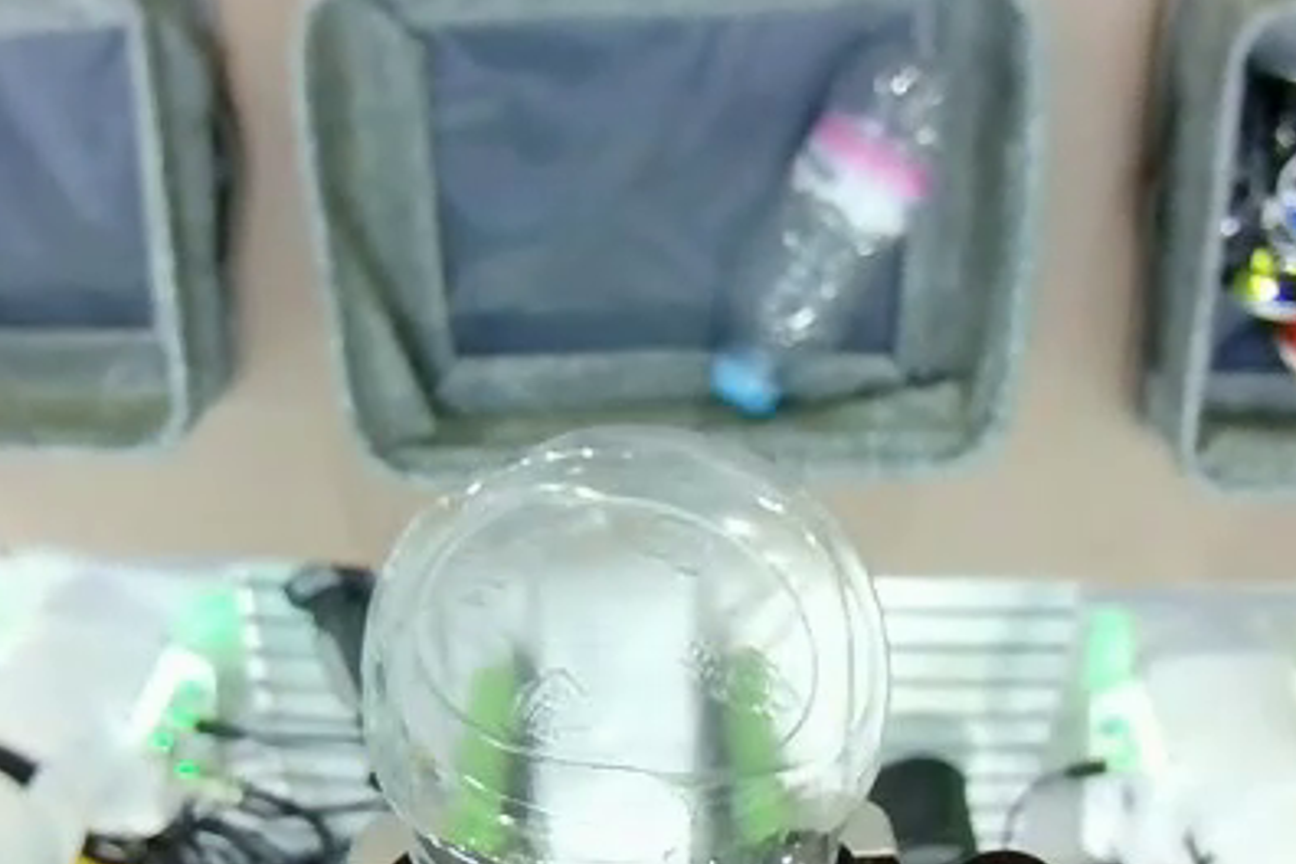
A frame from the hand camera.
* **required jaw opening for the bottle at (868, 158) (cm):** 5
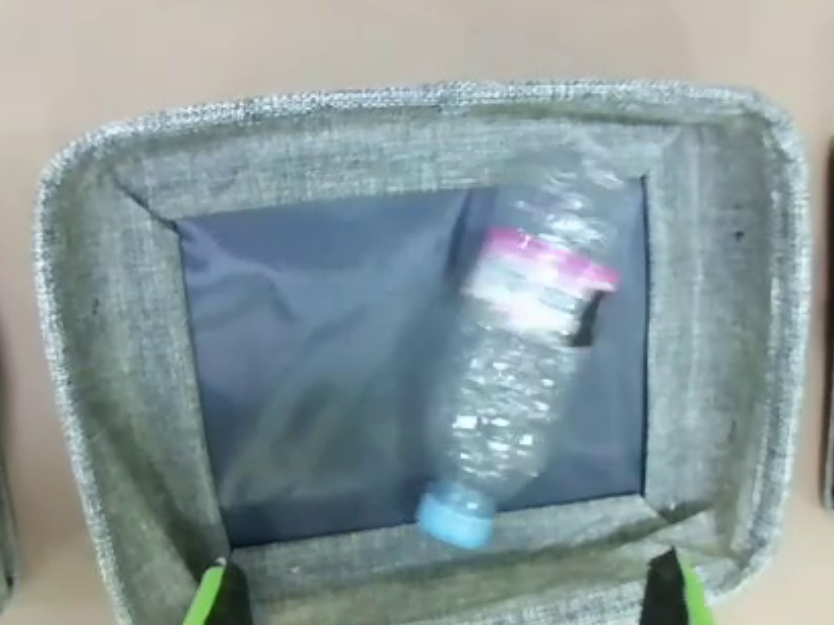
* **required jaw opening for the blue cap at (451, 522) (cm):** 4
